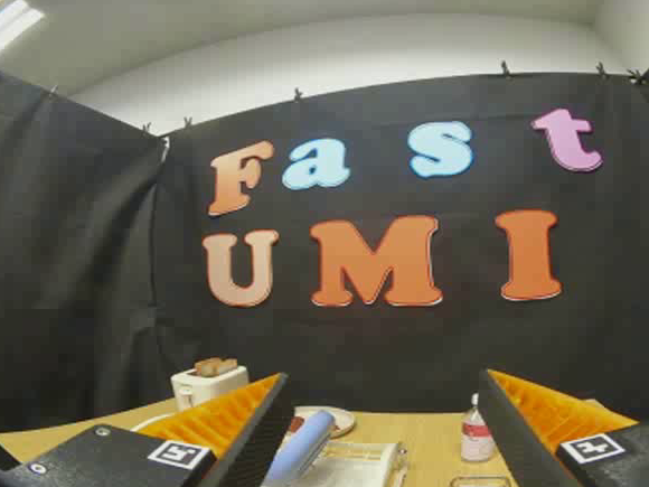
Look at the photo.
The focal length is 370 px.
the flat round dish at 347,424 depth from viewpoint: 74.5 cm.
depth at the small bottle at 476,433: 47.3 cm.
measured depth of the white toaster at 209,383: 74.4 cm.
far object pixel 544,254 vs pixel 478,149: Pixel 478,149.
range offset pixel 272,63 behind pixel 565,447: 160.3 cm.
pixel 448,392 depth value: 79.3 cm.
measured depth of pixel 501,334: 78.8 cm.
